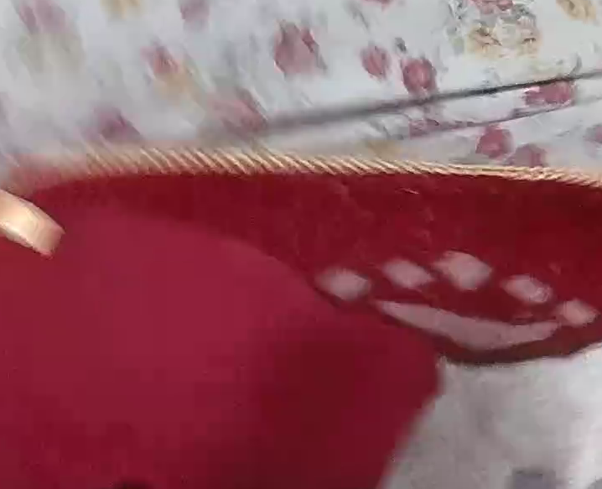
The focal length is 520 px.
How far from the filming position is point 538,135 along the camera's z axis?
0.281m

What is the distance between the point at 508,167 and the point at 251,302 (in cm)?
19.0

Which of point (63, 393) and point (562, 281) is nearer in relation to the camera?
point (63, 393)

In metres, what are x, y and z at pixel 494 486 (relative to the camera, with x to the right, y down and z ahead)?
(0.063, 0.071, 0.141)

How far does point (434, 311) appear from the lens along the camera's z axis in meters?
0.202

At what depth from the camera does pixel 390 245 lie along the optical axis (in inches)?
9.30

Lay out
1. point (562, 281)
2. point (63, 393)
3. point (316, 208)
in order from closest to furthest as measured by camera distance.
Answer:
point (63, 393) → point (562, 281) → point (316, 208)

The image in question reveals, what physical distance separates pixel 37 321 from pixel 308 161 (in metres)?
0.171

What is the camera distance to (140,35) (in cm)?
27.4

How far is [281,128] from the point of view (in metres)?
0.290

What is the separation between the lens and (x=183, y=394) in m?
0.146

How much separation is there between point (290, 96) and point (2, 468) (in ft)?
0.759

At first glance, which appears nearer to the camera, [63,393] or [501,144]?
[63,393]

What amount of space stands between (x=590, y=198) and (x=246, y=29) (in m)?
0.212

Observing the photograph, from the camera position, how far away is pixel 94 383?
151 mm

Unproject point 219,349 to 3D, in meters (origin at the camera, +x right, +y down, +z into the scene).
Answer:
(-0.025, 0.033, 0.157)

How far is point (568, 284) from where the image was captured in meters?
0.222

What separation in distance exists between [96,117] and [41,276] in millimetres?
138

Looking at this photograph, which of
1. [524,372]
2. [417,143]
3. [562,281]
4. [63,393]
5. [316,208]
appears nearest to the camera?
[63,393]

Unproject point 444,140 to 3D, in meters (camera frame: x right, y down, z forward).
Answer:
(0.083, -0.062, 0.287)

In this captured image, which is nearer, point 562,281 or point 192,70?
point 562,281

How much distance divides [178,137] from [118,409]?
7.46 inches

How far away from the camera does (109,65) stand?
28.1 cm
